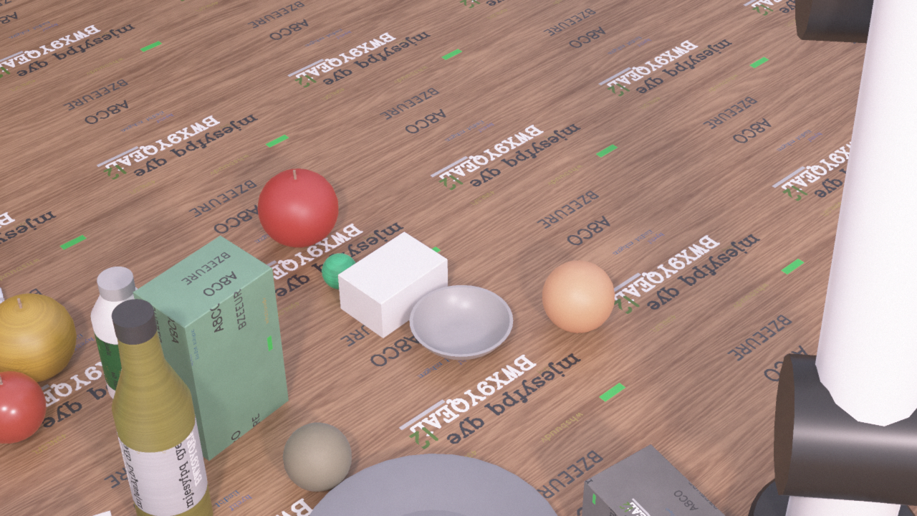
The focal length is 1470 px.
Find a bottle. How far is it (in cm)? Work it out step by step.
Location: (156, 421)
Edge pixels: (114, 418), (192, 403)
Size in pixels = √((192 − 114)² + (418 − 403)²) = 79 px
Actual size ≈ 5.8 cm
Depth = focal length × actual size / size in pixels = 1470 × 5.8 / 79 = 107.9 cm
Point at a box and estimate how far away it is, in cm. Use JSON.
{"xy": [221, 339], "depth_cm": 119.0}
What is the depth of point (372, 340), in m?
1.361
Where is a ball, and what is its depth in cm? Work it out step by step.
Location: (317, 456)
Edge pixels: (283, 457), (351, 457)
Size in pixels = 351 − 283 = 68 px
Actual size ≈ 5.5 cm
Depth = focal length × actual size / size in pixels = 1470 × 5.5 / 68 = 118.9 cm
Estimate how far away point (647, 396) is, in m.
1.304
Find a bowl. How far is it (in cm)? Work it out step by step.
Location: (461, 322)
Edge pixels: (410, 322), (512, 322)
Size in pixels = 512 − 410 = 102 px
Actual size ≈ 9.4 cm
Depth = focal length × actual size / size in pixels = 1470 × 9.4 / 102 = 135.5 cm
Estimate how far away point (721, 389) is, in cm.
130.9
